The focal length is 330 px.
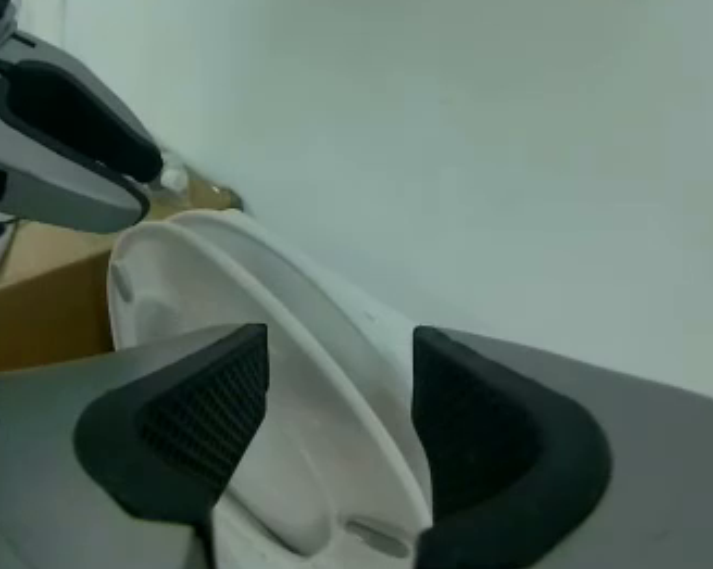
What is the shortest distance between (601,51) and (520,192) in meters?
0.15

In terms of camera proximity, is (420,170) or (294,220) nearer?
(420,170)

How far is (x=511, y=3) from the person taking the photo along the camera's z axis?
8.08 inches

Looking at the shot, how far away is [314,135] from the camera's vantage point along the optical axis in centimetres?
38.3

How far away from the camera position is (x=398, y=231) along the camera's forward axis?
15.19 inches

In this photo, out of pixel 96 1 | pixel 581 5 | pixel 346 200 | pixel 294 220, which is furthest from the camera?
pixel 96 1

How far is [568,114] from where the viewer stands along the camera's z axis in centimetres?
23.6

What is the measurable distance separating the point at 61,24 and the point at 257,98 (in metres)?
1.34

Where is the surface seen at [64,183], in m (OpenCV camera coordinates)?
(-0.111, -0.030, 0.095)

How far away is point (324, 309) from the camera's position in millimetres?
184

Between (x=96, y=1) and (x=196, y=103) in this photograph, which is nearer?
(x=196, y=103)

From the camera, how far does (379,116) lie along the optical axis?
32.6 centimetres

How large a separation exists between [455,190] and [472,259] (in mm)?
79

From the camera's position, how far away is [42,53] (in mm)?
99

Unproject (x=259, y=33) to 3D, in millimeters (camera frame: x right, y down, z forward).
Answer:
(-134, -334, 347)

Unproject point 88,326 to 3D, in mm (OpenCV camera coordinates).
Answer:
(-372, 85, 403)

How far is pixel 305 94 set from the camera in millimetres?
360

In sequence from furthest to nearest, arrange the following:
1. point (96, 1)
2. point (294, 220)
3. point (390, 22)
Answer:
1. point (96, 1)
2. point (294, 220)
3. point (390, 22)

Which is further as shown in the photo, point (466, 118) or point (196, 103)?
point (196, 103)

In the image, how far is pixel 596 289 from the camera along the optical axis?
30.1 cm

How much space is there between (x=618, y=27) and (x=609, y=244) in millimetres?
195

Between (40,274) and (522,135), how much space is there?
54.2 cm

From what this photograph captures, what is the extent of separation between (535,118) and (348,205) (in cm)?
23.7
